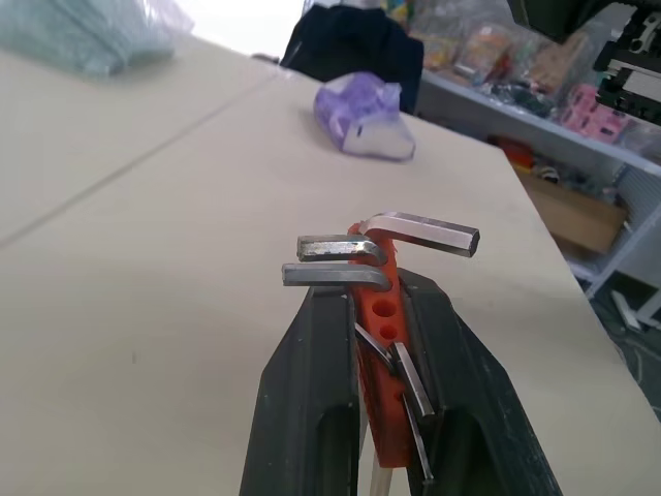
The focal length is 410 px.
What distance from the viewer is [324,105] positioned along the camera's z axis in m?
0.470

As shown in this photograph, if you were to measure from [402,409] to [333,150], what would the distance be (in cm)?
39.4

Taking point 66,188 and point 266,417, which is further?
point 66,188

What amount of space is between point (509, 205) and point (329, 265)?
46.3 cm

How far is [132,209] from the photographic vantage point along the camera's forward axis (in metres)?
0.249

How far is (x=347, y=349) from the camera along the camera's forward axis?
0.211 ft

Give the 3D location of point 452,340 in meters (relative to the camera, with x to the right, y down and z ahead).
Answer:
(0.020, 0.015, 0.069)

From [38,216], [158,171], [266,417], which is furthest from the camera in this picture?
[158,171]

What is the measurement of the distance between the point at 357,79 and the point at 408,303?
0.477 m

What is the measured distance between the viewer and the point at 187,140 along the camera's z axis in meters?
0.349

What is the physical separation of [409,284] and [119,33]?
17.97 inches

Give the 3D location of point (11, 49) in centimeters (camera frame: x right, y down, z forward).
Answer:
(-29.9, -18.9, 37.5)

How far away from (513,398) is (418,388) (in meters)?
0.014

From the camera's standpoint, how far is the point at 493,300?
29.9 centimetres

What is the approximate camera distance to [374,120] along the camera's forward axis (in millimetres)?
436

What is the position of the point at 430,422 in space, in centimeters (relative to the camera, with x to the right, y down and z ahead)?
(1.5, 2.6, 6.0)

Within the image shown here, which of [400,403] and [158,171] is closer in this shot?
[400,403]

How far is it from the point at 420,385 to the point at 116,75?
1.514 feet

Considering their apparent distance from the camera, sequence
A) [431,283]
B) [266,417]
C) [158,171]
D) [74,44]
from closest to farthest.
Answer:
[266,417]
[431,283]
[158,171]
[74,44]

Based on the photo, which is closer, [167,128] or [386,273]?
[386,273]

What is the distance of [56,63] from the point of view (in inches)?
14.87

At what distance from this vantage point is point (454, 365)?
2.54 inches

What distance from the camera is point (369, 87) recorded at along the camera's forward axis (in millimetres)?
481
